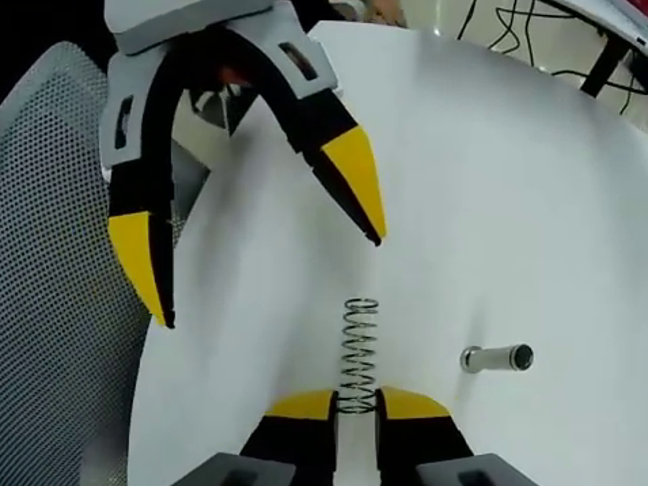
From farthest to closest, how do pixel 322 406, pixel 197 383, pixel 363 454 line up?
pixel 197 383 > pixel 363 454 > pixel 322 406

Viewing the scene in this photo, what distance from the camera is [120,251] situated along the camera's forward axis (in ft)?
0.32

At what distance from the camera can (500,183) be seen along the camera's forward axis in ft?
0.62

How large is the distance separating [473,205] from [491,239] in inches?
1.10

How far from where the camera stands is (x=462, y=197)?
0.19 metres

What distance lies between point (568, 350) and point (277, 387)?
197mm

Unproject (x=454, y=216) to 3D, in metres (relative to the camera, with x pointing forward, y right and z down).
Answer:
(0.182, 0.088, -0.019)

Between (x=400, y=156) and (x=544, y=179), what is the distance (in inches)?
5.11

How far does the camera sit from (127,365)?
18.5cm

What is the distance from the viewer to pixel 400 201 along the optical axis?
0.19m

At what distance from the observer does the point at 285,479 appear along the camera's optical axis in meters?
0.04

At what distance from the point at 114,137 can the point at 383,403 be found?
0.504 ft

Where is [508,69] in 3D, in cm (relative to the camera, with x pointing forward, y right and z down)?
(25.5, 22.1, -22.3)

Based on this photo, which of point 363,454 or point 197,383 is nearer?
point 363,454

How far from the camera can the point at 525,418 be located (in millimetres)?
122

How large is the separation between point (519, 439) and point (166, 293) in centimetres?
21.4

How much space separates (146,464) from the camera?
0.13 meters

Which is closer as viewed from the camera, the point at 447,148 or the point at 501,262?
the point at 501,262

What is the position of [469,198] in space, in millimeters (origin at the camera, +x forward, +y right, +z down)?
(186, 103, -33)

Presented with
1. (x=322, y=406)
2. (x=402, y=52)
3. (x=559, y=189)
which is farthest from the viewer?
(x=402, y=52)

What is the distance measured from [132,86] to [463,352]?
222 millimetres

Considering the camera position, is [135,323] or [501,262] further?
[135,323]

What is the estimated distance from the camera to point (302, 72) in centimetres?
11.7
